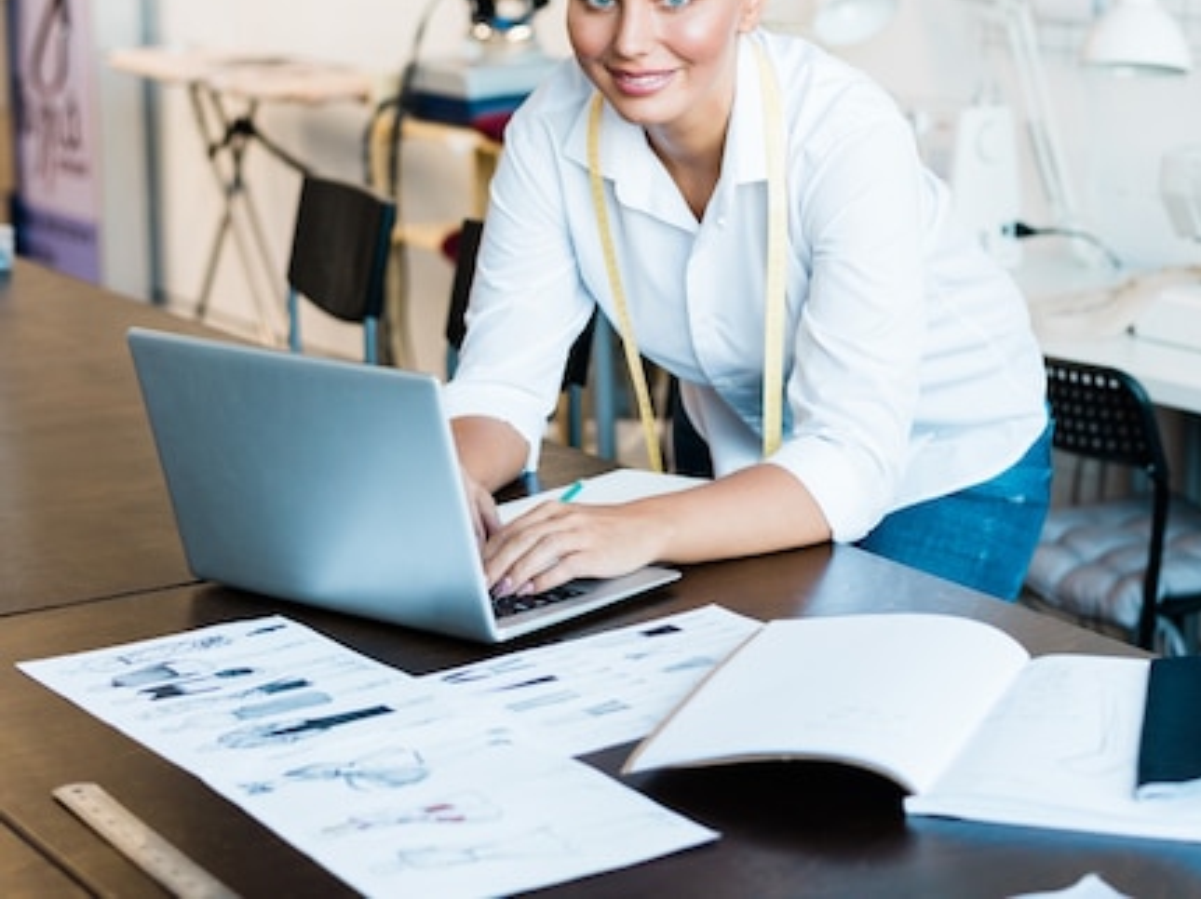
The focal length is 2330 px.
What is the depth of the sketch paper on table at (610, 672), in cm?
162.9
